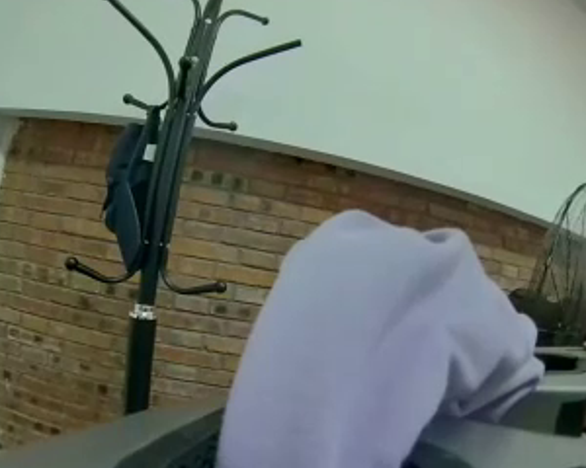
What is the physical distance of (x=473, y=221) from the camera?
3.581ft

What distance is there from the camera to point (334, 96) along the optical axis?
83.4 cm

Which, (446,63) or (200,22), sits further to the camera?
(446,63)

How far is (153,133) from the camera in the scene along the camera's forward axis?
488 mm

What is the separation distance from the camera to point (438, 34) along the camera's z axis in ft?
3.00

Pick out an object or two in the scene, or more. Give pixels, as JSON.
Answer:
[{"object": "garment", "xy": [333, 416]}]

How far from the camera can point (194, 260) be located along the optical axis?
88.8cm

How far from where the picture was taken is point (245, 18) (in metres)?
0.80

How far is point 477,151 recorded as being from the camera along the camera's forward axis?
92.5 centimetres

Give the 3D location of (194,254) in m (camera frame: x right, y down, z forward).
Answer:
(-0.308, 0.063, 0.889)

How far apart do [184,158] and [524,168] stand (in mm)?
1187

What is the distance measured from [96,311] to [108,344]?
0.380 feet

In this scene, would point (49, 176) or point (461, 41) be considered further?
point (461, 41)

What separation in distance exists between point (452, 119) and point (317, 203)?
1.785 ft

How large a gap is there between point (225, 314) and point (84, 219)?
557mm

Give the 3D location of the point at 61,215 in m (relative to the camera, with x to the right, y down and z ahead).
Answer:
(-0.756, -0.069, 0.811)

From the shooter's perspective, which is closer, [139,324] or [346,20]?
[139,324]

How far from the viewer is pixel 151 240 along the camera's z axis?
46.7 centimetres
